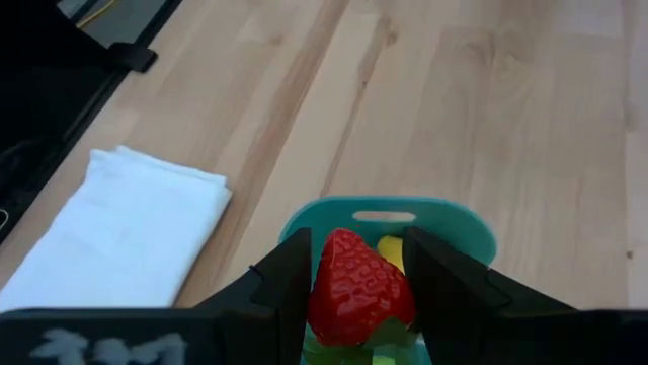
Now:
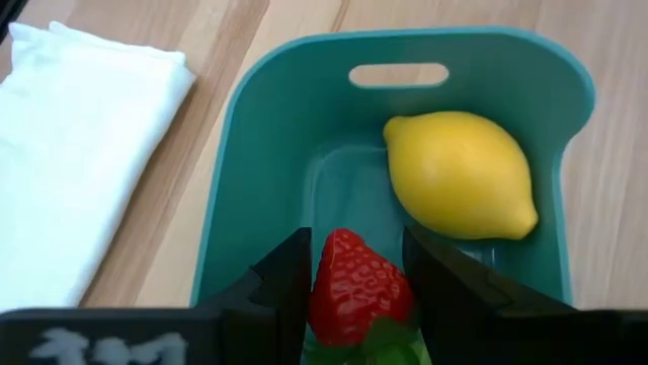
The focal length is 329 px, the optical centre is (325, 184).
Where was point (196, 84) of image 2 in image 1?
[231, 200]
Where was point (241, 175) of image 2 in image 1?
hidden
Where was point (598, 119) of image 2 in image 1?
[516, 237]
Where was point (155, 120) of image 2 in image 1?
[201, 227]
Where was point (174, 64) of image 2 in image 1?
[217, 184]
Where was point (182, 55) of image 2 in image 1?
[223, 178]
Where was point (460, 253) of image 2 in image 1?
on the gripper
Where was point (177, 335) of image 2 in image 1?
on the gripper
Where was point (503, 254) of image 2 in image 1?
hidden
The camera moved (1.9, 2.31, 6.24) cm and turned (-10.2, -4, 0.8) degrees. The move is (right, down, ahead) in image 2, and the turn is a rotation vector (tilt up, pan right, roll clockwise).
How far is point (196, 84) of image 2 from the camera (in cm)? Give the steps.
Same point in image 1: (231, 200)
Lens distortion: small
With the camera's turn undone = (231, 200) rotated by (10.2, 4, -0.8) degrees = (255, 143)
Shift in x = 255 − 196 = 59 px
Pixels from centre = 255 − 325 = -70 px
Depth = (focal length × move right − pixels from centre × move ahead) ÷ shift = (329 × 1.9 − (-70) × 6.24) ÷ 59 = (625.1 − (-436.8)) ÷ 59 = 1061.9 ÷ 59 = 18.0 cm
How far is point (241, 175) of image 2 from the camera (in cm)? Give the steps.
Same point in image 1: hidden, so can't triangulate
Estimated depth ≈ 10.9 cm
